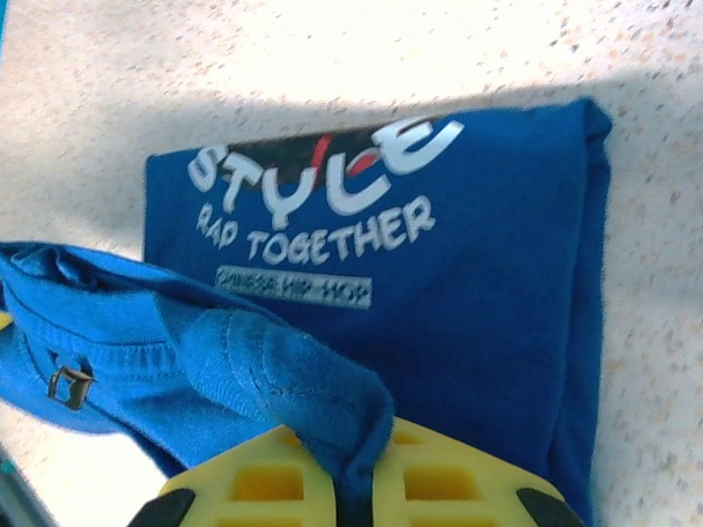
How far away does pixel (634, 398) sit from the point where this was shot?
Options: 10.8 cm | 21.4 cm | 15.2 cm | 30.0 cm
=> 15.2 cm
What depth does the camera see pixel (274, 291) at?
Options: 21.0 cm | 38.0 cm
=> 21.0 cm
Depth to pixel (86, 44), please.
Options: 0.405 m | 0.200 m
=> 0.405 m
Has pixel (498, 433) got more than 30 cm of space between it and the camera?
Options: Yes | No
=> No
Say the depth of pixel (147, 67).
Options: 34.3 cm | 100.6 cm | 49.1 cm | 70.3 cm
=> 34.3 cm
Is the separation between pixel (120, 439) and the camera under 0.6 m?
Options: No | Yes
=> Yes
